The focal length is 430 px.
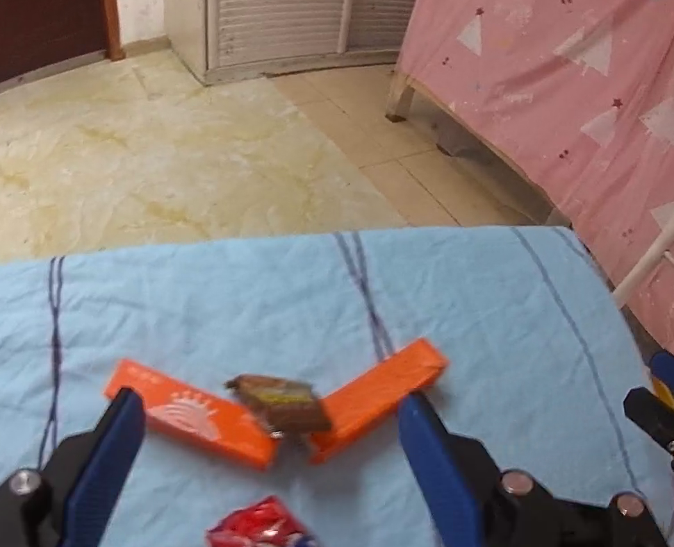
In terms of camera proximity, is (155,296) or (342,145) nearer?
(155,296)

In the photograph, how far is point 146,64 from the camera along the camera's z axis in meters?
1.93

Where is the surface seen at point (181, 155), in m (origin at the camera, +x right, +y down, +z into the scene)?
(-0.569, -0.449, 1.490)

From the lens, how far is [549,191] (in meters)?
1.33

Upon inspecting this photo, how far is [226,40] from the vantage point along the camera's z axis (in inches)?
67.47

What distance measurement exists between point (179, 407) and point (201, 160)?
145.2 cm

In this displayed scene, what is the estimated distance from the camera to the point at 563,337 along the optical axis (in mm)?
297

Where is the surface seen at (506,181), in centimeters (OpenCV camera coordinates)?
(71.3, -38.1, 165.9)

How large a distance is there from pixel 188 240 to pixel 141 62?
1.38 meters

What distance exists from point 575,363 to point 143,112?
73.19 inches

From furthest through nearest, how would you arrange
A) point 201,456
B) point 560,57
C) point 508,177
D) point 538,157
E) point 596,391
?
point 508,177
point 538,157
point 560,57
point 596,391
point 201,456

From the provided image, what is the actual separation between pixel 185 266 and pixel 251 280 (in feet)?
0.15

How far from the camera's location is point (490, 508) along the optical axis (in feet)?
0.23

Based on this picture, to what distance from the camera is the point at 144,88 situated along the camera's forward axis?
5.804 ft

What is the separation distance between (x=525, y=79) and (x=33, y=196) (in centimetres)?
179.0

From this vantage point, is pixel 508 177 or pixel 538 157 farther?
pixel 508 177

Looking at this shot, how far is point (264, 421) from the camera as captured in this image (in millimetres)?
182

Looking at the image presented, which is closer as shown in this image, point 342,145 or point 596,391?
point 596,391

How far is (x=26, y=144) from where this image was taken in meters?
1.41

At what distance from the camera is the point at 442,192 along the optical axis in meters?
1.62

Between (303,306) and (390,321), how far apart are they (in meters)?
0.06

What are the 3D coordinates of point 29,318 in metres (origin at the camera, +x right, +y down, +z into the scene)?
(-0.191, 0.027, 0.218)

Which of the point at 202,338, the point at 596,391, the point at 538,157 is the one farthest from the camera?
the point at 538,157
